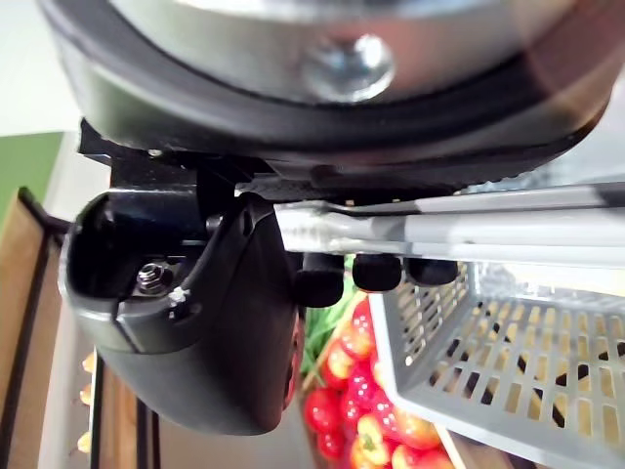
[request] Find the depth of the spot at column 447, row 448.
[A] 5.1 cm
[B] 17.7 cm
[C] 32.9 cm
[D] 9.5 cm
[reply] [C]
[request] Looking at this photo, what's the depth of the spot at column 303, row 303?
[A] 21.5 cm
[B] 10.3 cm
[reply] [B]
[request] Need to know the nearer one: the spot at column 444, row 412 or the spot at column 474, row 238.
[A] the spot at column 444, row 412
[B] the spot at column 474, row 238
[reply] [B]
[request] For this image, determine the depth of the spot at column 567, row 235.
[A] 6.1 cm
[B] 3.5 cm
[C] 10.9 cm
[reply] [A]
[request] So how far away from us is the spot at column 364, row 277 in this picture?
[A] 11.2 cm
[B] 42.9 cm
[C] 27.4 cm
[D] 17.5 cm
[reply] [A]
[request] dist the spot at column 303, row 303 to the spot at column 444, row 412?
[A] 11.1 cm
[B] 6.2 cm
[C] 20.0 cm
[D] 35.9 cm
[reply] [C]
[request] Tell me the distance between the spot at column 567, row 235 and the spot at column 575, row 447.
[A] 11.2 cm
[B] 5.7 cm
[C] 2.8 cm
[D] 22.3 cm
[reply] [D]
